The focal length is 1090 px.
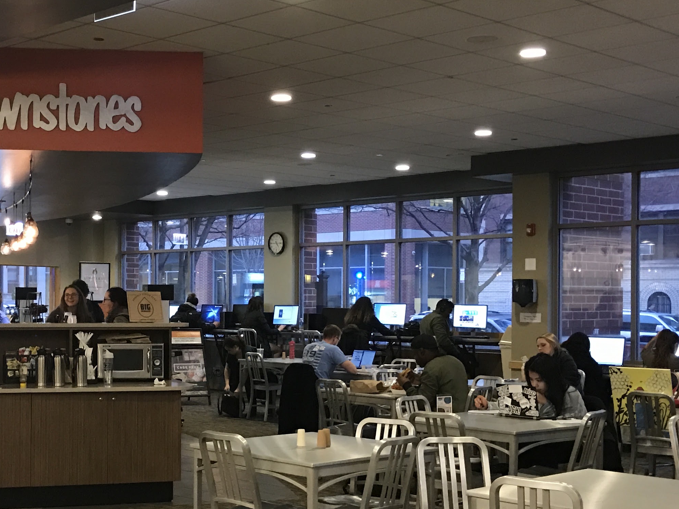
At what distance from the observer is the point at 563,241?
13357mm

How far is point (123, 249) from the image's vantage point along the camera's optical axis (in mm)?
20855

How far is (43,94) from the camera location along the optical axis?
7564mm

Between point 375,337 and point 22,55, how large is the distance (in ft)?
26.3

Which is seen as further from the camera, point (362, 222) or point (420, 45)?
point (362, 222)

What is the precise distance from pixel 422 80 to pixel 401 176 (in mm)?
6913

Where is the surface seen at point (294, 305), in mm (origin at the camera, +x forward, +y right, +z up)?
(17292, -724, -807)

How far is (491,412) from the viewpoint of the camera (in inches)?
286

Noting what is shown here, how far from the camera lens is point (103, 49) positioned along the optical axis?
25.4 feet

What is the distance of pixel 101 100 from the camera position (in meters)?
7.72

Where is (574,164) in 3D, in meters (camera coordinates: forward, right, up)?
(12.89, 2.65, 1.02)

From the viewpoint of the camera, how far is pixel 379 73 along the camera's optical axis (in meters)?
8.69

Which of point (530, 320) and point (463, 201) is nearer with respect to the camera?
point (530, 320)

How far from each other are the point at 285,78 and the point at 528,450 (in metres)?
3.60

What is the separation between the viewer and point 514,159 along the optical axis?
43.8 feet

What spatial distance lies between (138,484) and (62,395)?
88cm

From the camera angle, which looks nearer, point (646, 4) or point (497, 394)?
point (646, 4)

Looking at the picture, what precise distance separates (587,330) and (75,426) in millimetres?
7588

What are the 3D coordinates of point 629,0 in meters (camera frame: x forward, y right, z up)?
(6.80, 1.70, 1.50)

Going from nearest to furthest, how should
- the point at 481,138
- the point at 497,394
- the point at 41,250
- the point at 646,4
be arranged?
1. the point at 646,4
2. the point at 497,394
3. the point at 481,138
4. the point at 41,250

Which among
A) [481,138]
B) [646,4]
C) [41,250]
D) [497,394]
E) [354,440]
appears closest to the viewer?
[354,440]

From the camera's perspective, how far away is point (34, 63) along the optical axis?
298 inches

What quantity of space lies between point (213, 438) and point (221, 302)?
14212 mm
